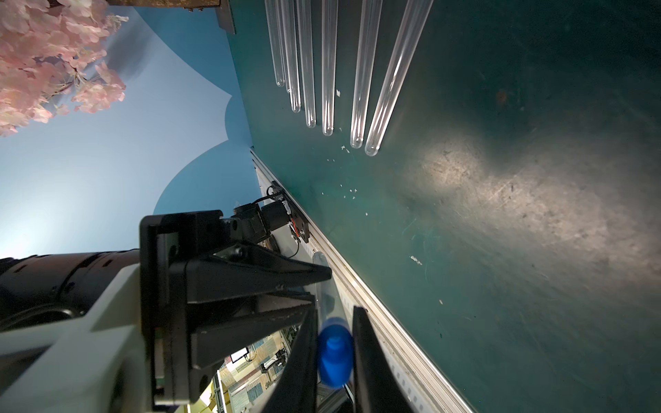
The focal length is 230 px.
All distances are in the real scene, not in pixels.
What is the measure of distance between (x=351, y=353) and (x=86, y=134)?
0.777m

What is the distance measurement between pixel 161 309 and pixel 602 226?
221mm

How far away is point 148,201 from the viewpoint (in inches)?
27.45

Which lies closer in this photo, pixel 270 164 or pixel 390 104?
pixel 390 104

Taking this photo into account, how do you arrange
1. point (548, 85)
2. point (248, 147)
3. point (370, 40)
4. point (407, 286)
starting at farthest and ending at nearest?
point (248, 147) → point (407, 286) → point (370, 40) → point (548, 85)

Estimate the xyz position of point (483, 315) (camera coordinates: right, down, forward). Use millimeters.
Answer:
(127, 96, 193)

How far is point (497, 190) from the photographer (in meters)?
0.151

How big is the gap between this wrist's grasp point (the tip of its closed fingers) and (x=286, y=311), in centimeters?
4.9

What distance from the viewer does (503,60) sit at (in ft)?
0.416

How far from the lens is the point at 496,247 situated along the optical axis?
164mm

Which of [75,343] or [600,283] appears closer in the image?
[75,343]

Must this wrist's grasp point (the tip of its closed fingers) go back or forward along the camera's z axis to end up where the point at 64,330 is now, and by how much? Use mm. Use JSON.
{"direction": "back", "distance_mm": 26}

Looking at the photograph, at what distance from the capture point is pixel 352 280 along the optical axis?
15.71 inches

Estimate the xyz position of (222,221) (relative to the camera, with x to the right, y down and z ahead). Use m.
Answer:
(-0.075, 0.019, 0.161)

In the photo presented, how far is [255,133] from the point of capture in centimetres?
64.2

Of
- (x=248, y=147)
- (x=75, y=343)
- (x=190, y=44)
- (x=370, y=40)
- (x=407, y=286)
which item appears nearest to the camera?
(x=75, y=343)

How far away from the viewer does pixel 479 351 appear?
0.209m

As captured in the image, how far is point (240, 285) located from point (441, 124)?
0.544 feet

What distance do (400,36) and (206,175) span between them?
2.394 feet

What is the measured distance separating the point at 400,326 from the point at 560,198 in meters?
0.250

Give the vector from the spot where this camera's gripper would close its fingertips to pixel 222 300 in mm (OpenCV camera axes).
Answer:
(-62, 6, 36)

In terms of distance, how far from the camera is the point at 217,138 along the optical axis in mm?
705

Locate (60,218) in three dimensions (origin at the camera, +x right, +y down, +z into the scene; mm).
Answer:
(-711, 63, 609)

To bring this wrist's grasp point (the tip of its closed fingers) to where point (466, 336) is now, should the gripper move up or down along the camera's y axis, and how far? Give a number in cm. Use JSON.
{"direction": "down", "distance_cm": 7.5}

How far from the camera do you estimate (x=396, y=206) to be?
9.49 inches

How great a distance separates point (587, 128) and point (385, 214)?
171mm
